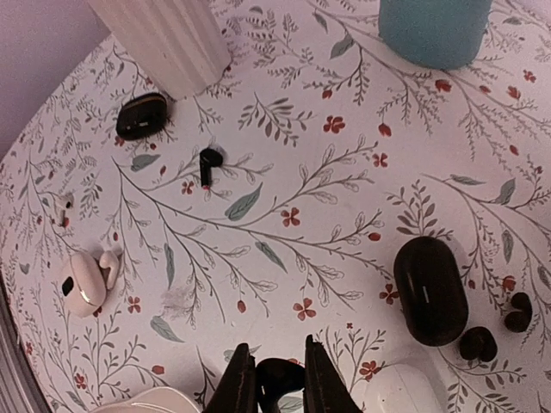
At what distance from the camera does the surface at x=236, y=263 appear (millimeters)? 197
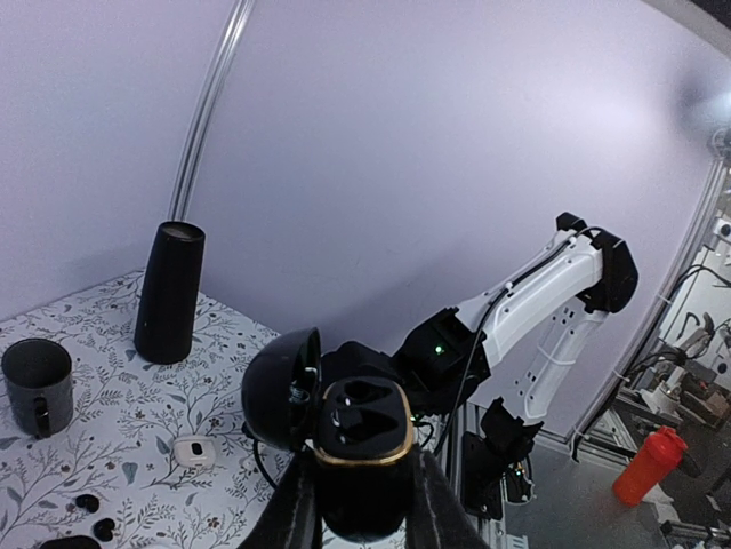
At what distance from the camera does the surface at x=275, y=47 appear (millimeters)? 701
